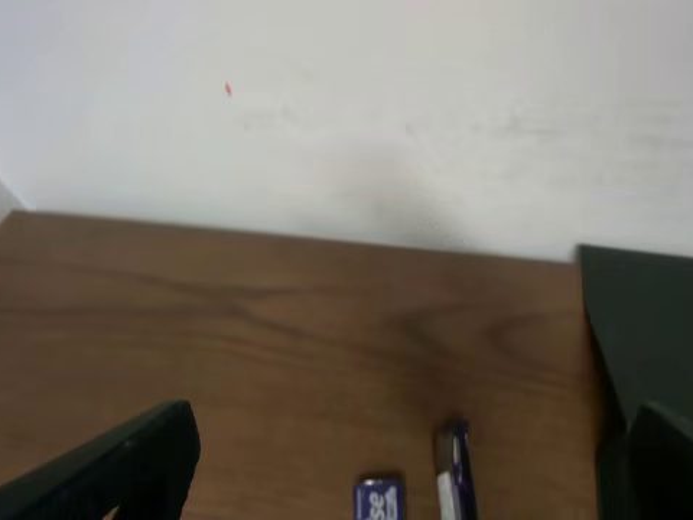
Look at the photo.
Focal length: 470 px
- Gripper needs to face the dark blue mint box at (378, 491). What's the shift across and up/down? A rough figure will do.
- 1 inch left / 10 inches down.
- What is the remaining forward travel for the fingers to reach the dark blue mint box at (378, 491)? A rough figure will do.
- Approximately 7 inches.
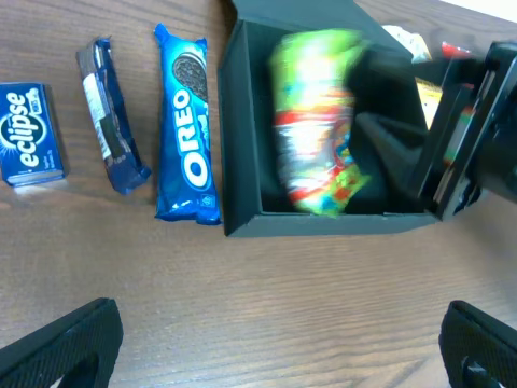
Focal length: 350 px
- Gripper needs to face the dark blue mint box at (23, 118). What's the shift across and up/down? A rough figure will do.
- 8 inches left / 0 inches up.
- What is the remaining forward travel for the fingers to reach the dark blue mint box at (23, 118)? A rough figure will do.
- Approximately 8 inches.
